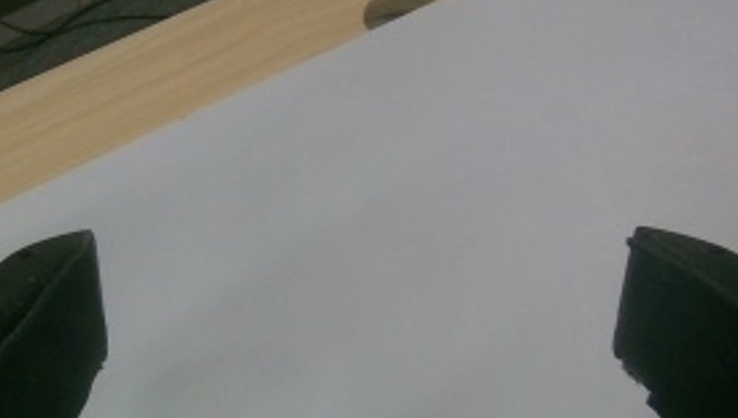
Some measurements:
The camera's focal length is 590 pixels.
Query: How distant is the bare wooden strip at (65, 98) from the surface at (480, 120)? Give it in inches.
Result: Estimated: 9.4 in.
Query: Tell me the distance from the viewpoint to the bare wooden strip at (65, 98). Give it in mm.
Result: Its depth is about 332 mm.
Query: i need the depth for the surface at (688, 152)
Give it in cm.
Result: 28.9 cm or so.
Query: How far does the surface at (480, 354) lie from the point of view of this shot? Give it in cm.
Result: Roughly 23.4 cm from the viewpoint.
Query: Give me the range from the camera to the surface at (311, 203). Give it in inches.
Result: I'd estimate 10.6 in.
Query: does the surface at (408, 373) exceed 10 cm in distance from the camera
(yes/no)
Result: Yes
